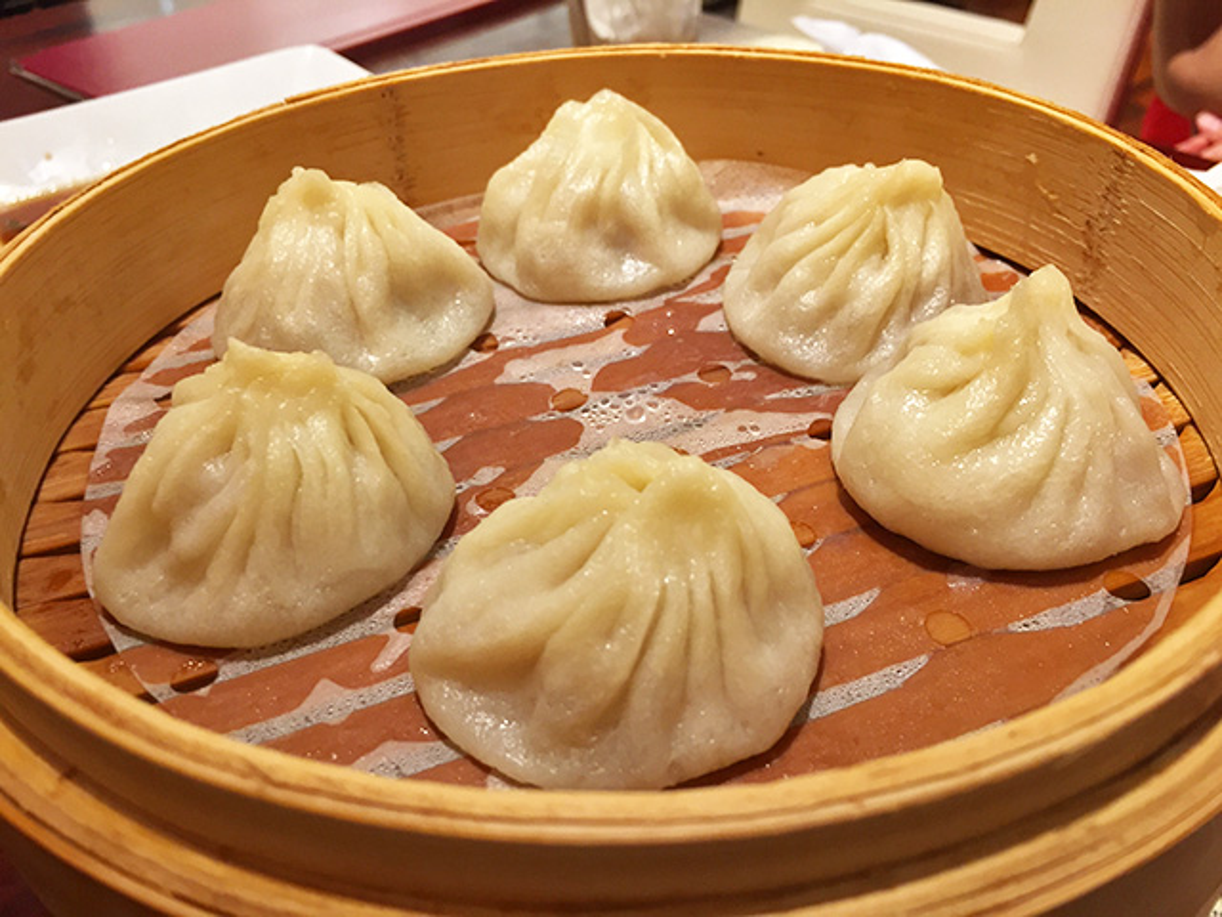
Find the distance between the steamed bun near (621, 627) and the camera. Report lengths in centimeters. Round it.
21 cm
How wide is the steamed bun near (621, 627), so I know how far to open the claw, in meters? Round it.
0.06 m
